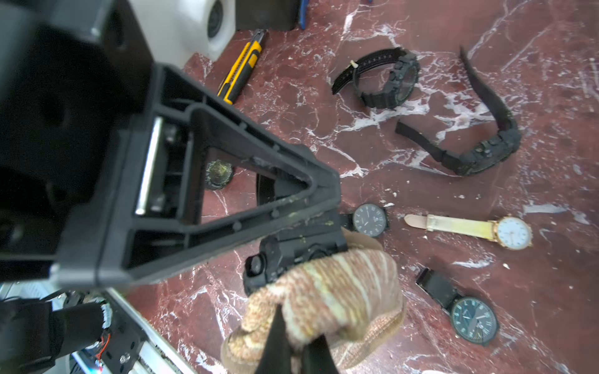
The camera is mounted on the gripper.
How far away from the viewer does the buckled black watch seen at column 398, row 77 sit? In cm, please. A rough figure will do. 24
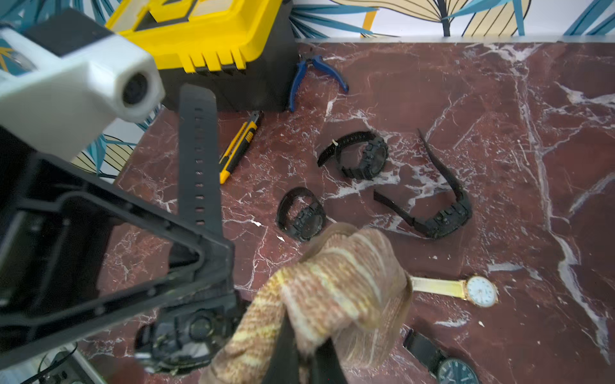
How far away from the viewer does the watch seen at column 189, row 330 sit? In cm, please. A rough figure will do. 9
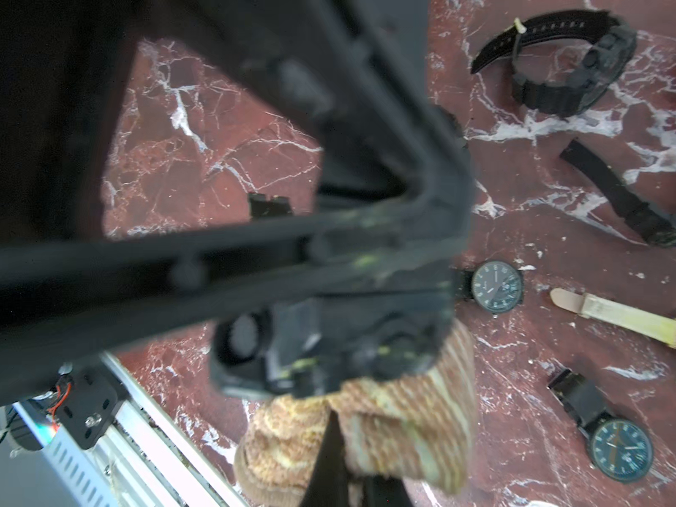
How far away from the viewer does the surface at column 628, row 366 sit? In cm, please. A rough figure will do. 20
